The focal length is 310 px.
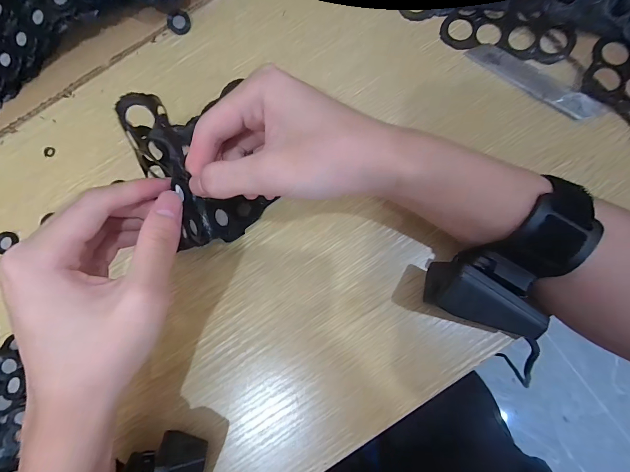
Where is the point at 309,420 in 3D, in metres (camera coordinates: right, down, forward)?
(-0.004, 0.131, 0.223)

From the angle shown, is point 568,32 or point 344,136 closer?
point 344,136

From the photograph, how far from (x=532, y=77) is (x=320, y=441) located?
315 mm

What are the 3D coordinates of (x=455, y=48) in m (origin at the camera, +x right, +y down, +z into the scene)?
(0.113, -0.152, 0.253)

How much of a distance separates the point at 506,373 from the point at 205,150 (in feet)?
3.36

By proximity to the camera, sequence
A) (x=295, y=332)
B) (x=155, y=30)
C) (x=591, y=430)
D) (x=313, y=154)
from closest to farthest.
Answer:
(x=313, y=154) → (x=295, y=332) → (x=155, y=30) → (x=591, y=430)

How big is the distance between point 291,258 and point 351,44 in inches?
7.28

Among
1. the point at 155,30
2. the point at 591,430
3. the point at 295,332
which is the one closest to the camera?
the point at 295,332

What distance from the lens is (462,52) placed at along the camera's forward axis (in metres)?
0.25

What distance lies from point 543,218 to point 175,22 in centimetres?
31.5

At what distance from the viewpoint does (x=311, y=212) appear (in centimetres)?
24.0

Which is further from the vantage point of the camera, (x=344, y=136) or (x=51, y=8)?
(x=51, y=8)

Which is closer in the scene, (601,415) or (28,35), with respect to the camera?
(28,35)

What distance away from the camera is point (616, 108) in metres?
0.23

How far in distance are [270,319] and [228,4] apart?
0.898ft

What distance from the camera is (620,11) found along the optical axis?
8.94 inches

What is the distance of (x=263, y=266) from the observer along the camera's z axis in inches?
9.36

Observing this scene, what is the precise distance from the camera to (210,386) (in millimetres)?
226

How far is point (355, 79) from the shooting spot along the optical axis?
25.6 cm

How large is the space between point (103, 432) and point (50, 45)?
11.48 inches

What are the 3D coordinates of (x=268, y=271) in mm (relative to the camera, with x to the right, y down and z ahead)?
(-36, 27, 237)

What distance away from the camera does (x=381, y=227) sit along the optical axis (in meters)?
0.23

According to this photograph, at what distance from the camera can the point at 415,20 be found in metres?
0.26
